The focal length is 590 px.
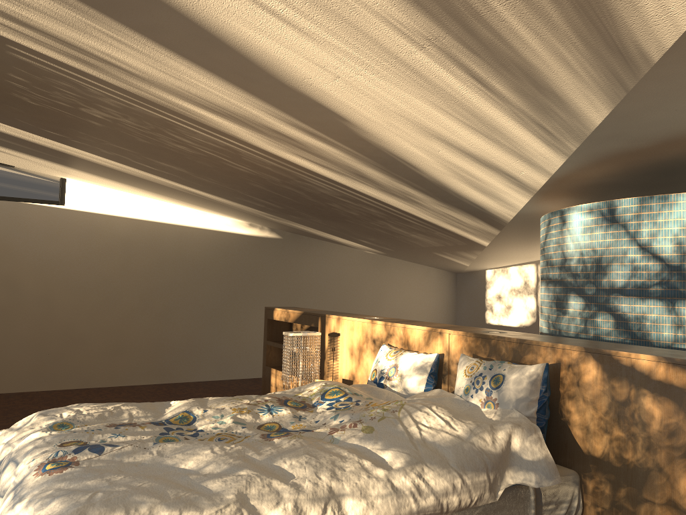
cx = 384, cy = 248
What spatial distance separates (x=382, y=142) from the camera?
359 cm

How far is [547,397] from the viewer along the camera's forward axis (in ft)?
8.18

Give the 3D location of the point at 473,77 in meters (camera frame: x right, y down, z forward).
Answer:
(0.39, -0.74, 2.55)

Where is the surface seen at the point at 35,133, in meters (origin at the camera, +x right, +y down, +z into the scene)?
(-2.78, -0.92, 4.72)

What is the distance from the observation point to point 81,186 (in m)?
6.52

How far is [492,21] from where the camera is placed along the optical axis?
2096 mm

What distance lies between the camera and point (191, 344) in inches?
279

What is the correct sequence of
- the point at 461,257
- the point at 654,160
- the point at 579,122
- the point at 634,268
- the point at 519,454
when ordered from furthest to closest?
the point at 461,257 > the point at 654,160 > the point at 634,268 > the point at 579,122 > the point at 519,454

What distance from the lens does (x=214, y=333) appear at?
23.7 feet

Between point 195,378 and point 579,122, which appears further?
point 195,378

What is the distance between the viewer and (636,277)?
10.6 ft

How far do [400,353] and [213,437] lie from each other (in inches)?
52.6

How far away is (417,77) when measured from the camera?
2.63 meters

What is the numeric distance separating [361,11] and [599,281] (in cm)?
210

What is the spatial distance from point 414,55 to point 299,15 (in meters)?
0.49

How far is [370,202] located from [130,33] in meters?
2.87

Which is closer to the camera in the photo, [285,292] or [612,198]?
[612,198]

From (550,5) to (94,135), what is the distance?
376cm

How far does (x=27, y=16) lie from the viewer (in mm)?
2653

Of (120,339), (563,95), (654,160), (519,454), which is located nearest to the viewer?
(519,454)

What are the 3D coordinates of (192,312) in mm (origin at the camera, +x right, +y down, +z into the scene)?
(-2300, 761, 7098)

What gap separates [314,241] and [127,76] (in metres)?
4.88
